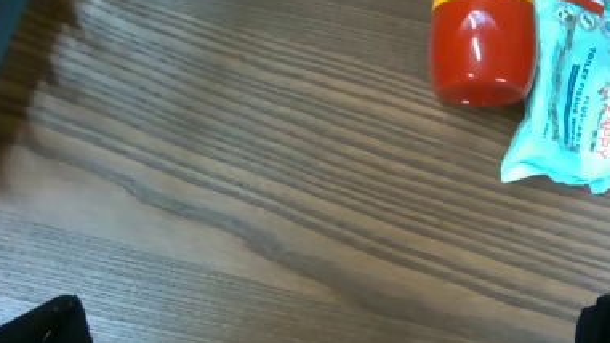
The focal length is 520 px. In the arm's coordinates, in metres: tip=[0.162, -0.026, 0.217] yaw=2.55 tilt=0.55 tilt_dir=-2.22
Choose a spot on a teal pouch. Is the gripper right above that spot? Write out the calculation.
Teal pouch: at (567, 141)
Where the gripper would land: (326, 228)
Gap right in the picture ~ 0.143 m
Gap up in the picture ~ 0.055 m
Picture right, in the arm's axes = (cos(yaw), sin(yaw)) = (cos(2.55), sin(2.55)) = (-0.830, 0.558)
Picture up, in the arm's axes = (-sin(yaw), cos(yaw)) = (-0.558, -0.830)
Move = gap right * picture right + gap up * picture up = 0.143 * (-0.830, 0.558) + 0.055 * (-0.558, -0.830) = (-0.149, 0.034) m
Goal = tip + move = (0.162, -0.026) + (-0.149, 0.034) = (0.013, 0.008) m
Distance to move = sqrt((-0.149)**2 + 0.034**2) = 0.153 m
Lined up (within 0.02 m)? 0.153 >= 0.02, so no
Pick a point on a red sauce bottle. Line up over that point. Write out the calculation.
Red sauce bottle: at (485, 21)
Where the gripper would land: (326, 228)
Gap right in the picture ~ 0.085 m
Gap up in the picture ~ 0.116 m
Picture right, in the arm's axes = (cos(yaw), sin(yaw)) = (cos(2.55), sin(2.55)) = (-0.830, 0.558)
Picture up, in the arm's axes = (-sin(yaw), cos(yaw)) = (-0.558, -0.830)
Move = gap right * picture right + gap up * picture up = 0.085 * (-0.830, 0.558) + 0.116 * (-0.558, -0.830) = (-0.135, -0.049) m
Goal = tip + move = (0.162, -0.026) + (-0.135, -0.049) = (0.027, -0.075) m
Distance to move = sqrt((-0.135)**2 + (-0.049)**2) = 0.144 m
Lined up before the move (within 0.02 m)? 0.144 >= 0.02, so no
